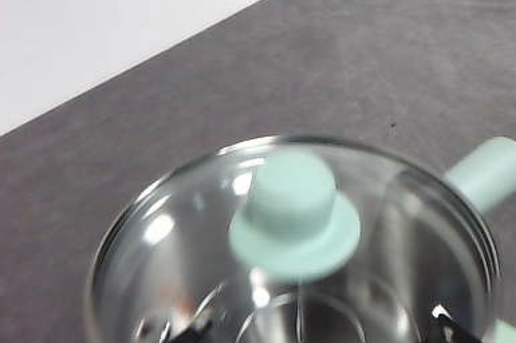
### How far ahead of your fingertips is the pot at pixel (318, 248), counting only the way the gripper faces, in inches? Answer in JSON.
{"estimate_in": 3.1}

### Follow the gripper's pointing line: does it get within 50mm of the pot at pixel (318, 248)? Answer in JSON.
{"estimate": true}

